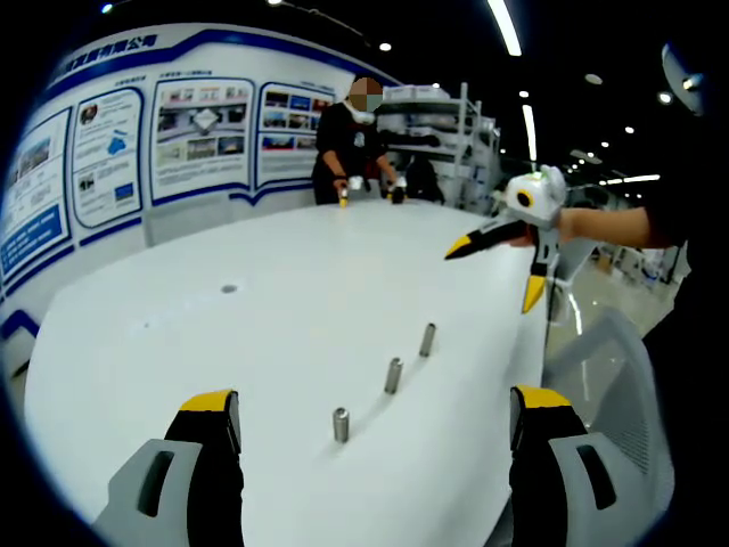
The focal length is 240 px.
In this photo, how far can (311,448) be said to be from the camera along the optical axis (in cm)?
20.6

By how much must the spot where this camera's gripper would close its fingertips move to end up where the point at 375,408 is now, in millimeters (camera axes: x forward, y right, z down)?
(148, 2, 98)

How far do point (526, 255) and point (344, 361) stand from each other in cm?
89.0

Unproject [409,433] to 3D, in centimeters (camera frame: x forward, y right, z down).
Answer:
(23.3, 4.4, 17.6)

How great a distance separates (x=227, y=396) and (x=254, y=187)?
2359mm

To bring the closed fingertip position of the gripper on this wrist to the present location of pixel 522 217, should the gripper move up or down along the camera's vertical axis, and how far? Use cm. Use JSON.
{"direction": "up", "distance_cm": 14.7}

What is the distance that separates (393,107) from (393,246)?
2.507 metres

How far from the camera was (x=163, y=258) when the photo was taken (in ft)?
1.889

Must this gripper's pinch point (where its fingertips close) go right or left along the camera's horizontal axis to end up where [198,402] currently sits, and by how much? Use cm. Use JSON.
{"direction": "left", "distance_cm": 7.6}

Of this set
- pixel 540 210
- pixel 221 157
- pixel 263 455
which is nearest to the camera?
pixel 263 455

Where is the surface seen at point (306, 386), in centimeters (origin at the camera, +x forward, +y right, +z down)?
(28.2, -8.2, 13.9)

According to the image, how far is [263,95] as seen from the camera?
5.214ft

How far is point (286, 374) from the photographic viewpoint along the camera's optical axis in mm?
295

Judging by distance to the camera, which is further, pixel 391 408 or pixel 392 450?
pixel 391 408

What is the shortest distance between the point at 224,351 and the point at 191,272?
13.52 inches

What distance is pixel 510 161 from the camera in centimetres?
386.1

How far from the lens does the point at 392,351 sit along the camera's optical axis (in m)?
0.355

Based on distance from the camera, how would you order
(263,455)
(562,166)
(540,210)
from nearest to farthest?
(263,455) < (540,210) < (562,166)

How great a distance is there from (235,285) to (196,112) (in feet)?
6.230

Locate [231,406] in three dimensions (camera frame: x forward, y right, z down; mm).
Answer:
(81, -60, 55)

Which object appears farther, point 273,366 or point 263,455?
point 273,366

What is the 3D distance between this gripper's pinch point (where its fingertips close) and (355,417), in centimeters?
17.0

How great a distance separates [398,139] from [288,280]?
237.6 centimetres

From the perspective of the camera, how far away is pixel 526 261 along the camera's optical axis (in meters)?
0.792

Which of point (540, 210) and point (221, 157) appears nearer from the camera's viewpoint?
point (540, 210)

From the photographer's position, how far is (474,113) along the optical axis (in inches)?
80.88

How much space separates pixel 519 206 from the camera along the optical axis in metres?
0.276
